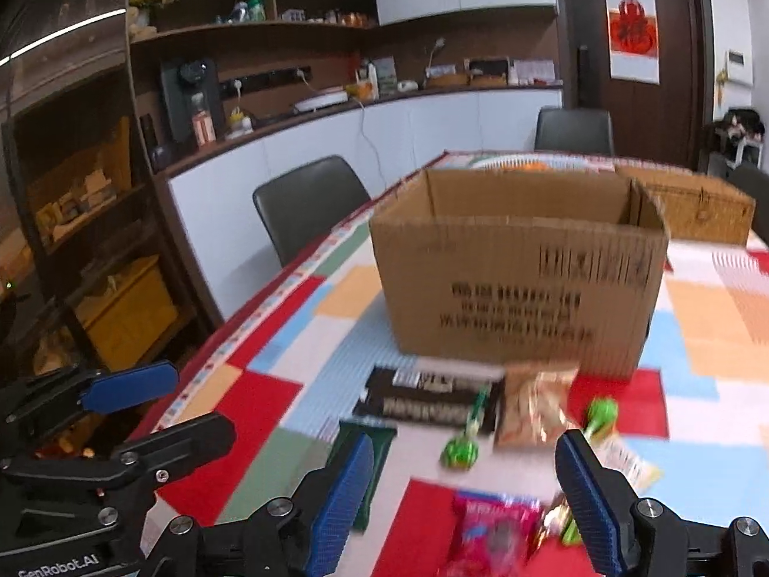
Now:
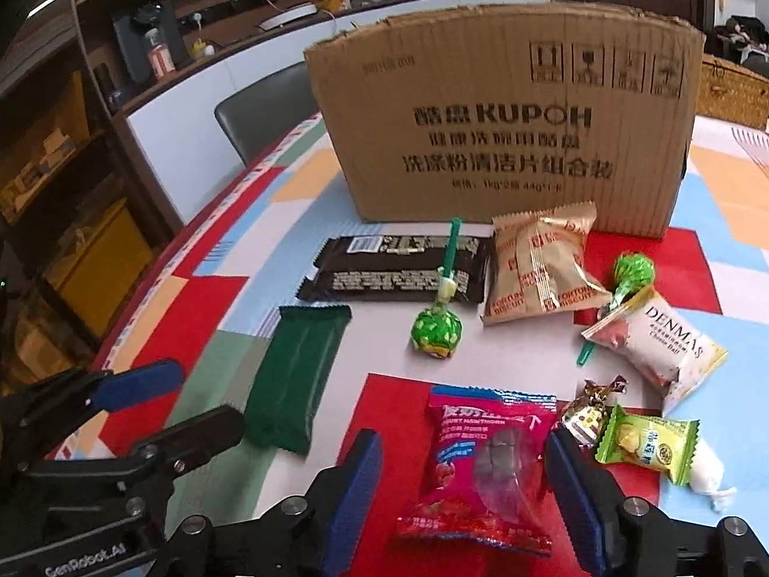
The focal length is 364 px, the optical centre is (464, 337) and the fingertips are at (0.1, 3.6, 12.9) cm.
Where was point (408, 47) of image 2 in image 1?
[452, 239]
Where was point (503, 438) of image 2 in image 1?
[504, 526]
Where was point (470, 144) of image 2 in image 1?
[491, 312]
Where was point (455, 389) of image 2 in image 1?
[473, 491]
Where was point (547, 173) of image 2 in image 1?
[545, 336]
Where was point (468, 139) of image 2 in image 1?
[489, 308]
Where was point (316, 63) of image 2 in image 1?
[378, 234]
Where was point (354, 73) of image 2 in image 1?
[409, 249]
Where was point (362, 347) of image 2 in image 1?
[405, 458]
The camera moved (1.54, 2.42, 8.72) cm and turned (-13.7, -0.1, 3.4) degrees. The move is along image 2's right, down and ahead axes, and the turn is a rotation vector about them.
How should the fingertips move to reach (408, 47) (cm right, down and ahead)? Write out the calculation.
Match in image 1: (452, 239)
Lens distortion: too large to triangulate
Depth ≈ 14.5 cm
Right of the camera ≈ -2.9 cm
Down from the camera ≈ -15.4 cm
From the fingertips = (right, down, depth) − fingertips = (-2.9, -15.4, 14.5) − (0.1, 3.6, 12.9) = (-3.0, -19.0, 1.6) cm
If I closed now, would that point be between the fingertips? no
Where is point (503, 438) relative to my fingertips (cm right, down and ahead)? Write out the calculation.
Match in image 1: (504, 526)
Lens distortion: too large to triangulate
Depth ≈ 13.2 cm
Right of the camera ≈ 1.5 cm
Down from the camera ≈ 3.8 cm
From the fingertips = (right, down, depth) − fingertips = (1.5, 3.8, 13.2) − (0.1, 3.6, 12.9) = (1.4, 0.2, 0.3) cm
If I closed now, would that point be between the fingertips? yes
